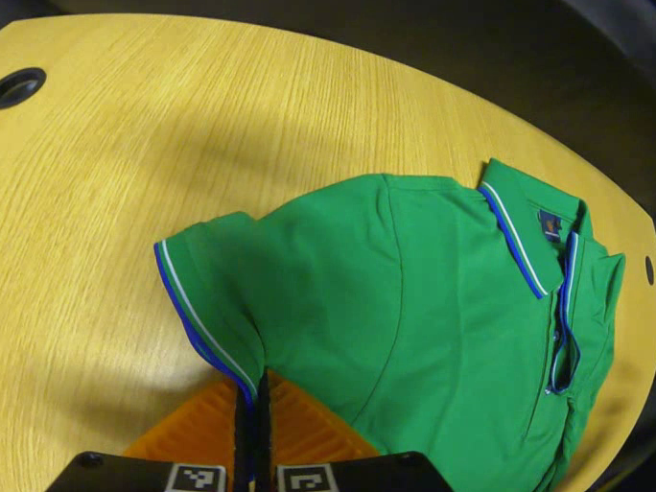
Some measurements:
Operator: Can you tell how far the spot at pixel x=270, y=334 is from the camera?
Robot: ~140 mm
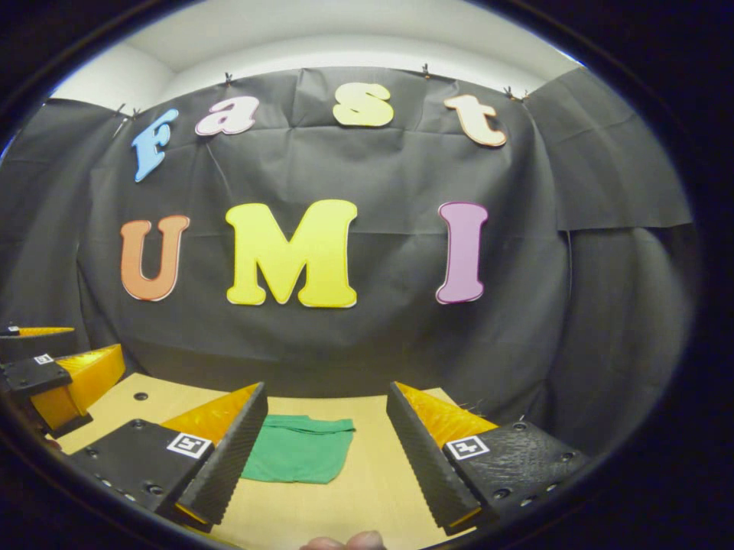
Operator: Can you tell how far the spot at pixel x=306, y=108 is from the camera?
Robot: ~604 mm
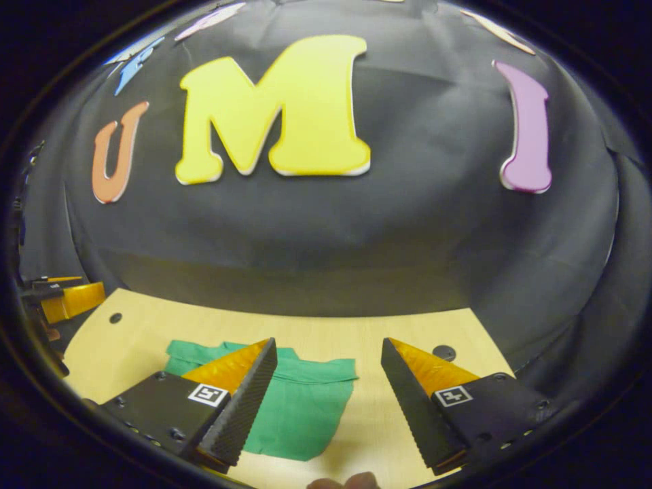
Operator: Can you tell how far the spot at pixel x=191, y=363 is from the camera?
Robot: ~304 mm
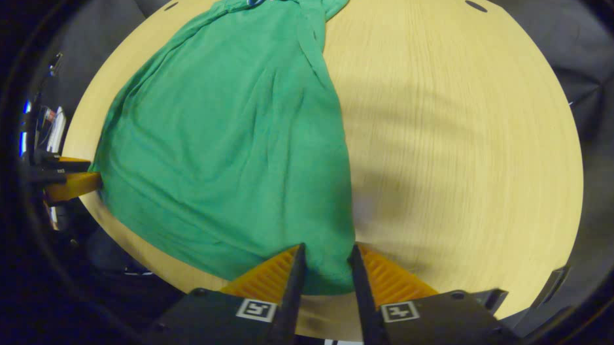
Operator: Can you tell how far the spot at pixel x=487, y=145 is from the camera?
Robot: ~134 mm
